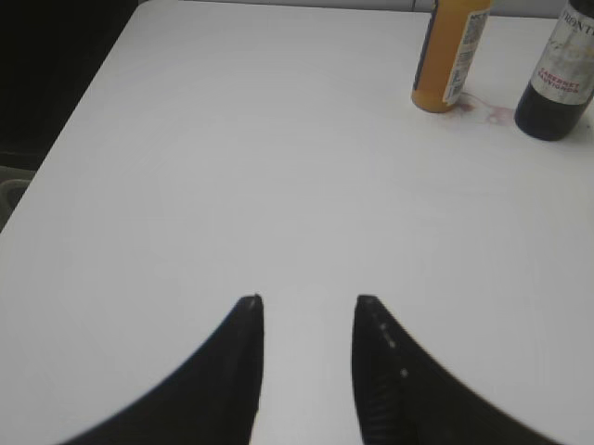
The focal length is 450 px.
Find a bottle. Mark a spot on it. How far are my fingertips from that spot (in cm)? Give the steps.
Where the fingertips would meet: pixel (308, 332), depth ≈ 12.0 cm
Bottle: pixel (457, 25), depth ≈ 42.5 cm
Ahead = object depth − fingertip depth = 42.5 − 12.0 = 30.5 cm
Right of the fingertips ≈ 14.3 cm
Down from the fingertips ≈ -20.3 cm
Total distance = √(ahead² + right² + down²) = √(30.5² + 14.3² + (-20.3)²) = 39.3 cm
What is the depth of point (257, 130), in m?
0.499
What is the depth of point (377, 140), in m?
0.488
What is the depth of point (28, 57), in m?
0.605
